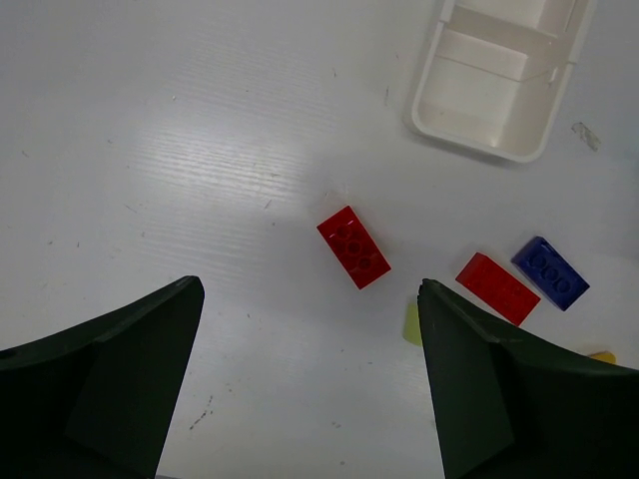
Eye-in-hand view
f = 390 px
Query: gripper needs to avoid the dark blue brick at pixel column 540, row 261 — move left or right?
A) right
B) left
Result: B
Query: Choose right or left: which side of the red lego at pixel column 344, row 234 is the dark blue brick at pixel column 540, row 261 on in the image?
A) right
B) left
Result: A
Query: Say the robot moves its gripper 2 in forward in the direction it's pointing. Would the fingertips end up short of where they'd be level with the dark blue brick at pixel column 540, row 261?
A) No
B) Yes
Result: B
